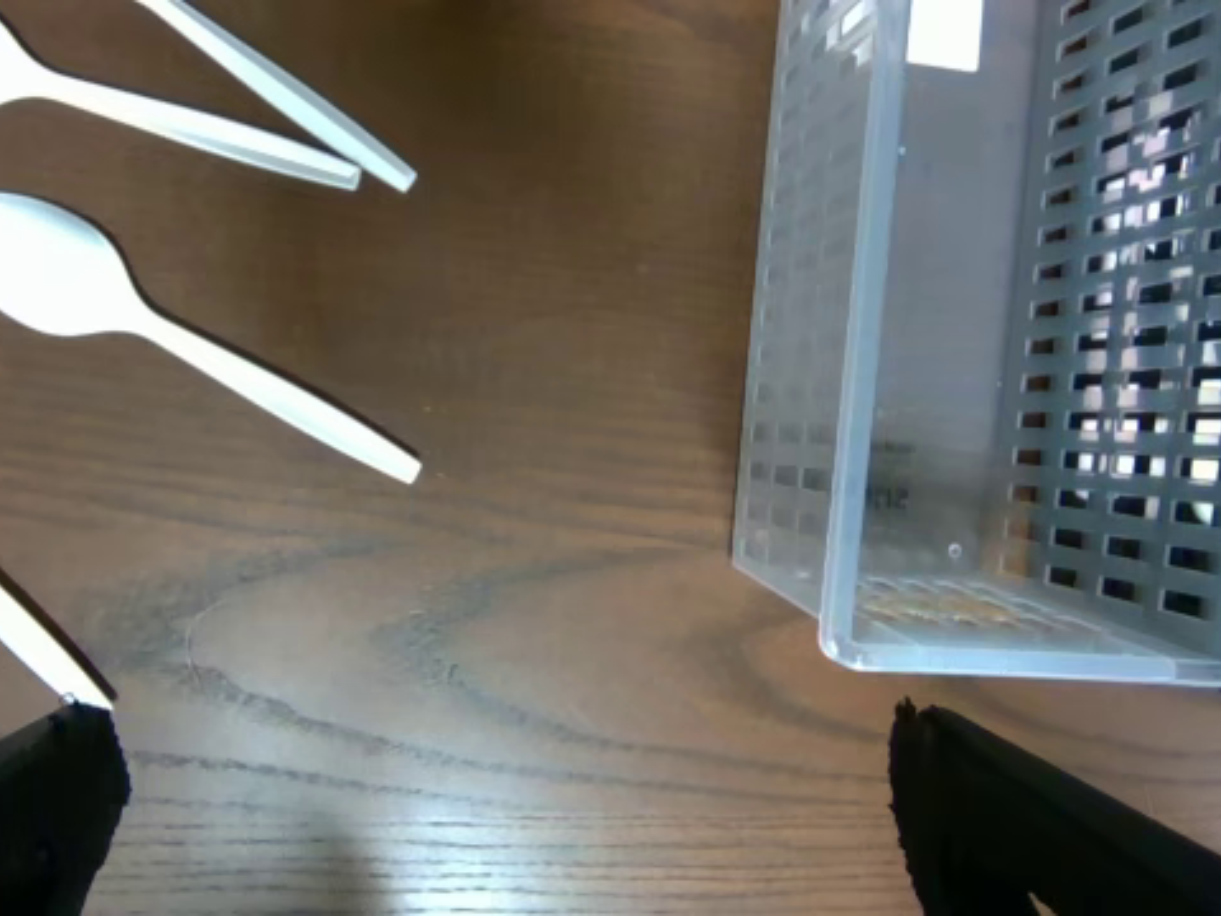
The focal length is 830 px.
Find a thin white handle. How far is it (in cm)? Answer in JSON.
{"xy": [250, 380], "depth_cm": 27.0}
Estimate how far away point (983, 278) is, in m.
0.31
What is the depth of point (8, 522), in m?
0.26
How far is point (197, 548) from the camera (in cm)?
27.1
